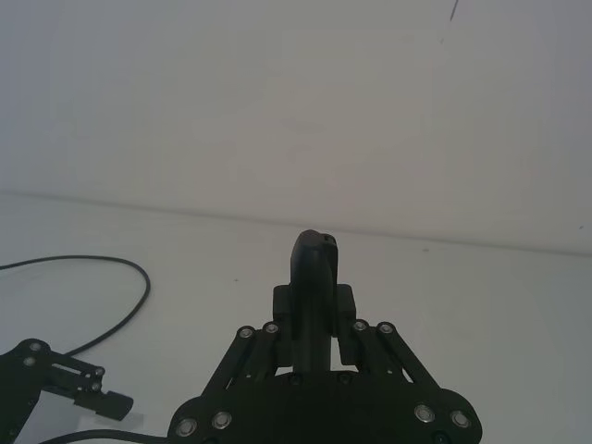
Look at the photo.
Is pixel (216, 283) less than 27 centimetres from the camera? No.
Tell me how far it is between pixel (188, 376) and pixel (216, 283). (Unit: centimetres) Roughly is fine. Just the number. 14
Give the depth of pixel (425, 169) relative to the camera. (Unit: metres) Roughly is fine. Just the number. 0.54
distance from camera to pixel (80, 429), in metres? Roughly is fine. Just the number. 0.29
